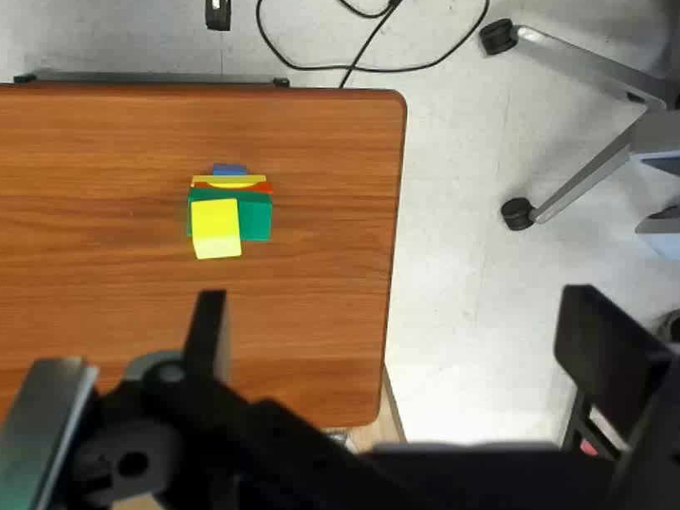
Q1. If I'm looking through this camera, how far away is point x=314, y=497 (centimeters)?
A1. approximately 7.9 cm

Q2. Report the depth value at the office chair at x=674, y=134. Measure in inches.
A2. approximately 30.8 in

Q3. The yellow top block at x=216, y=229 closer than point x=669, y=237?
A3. yes

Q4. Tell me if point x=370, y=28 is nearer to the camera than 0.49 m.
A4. no

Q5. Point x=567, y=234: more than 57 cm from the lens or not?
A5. yes

